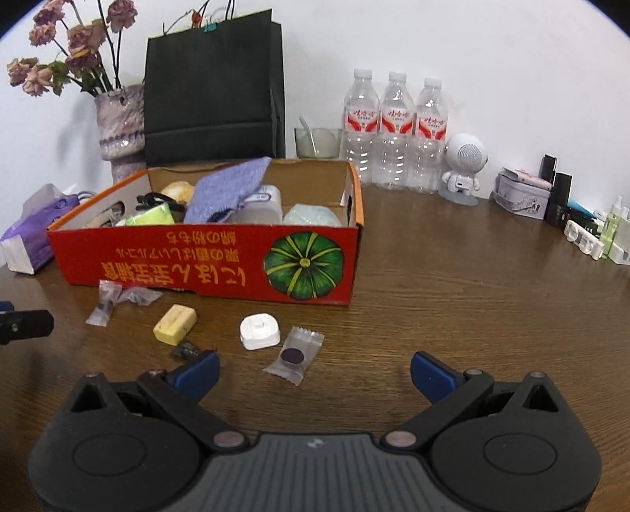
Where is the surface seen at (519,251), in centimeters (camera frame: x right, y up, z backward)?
(28.4, 4.5, -33.5)

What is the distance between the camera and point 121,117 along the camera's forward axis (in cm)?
40.3

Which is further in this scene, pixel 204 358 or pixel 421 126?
pixel 421 126

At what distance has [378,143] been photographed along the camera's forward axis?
470mm

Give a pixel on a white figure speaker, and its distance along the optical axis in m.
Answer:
(465, 166), 0.453 m

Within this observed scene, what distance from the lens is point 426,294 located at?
25.2cm

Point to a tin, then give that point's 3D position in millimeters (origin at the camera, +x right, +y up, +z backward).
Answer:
[519, 193], at (393, 173, -445)

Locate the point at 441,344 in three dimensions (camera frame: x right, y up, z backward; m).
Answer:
(0.094, -0.045, -0.201)

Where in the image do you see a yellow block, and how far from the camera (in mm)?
(175,325), 196 mm

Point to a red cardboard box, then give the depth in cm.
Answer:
[197,260], 21.7 cm

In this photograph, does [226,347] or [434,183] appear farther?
[434,183]

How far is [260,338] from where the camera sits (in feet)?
0.636

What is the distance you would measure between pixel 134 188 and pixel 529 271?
56.0 centimetres

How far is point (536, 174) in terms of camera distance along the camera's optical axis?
48.4 cm

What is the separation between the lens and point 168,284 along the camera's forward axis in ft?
0.773

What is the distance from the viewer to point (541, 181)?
1.424 ft

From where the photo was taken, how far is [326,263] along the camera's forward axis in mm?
210

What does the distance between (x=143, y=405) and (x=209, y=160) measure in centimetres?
47.3

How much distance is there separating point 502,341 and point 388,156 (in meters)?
0.397

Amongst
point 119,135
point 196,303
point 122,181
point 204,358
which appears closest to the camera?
point 204,358

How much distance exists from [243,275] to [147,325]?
91 mm
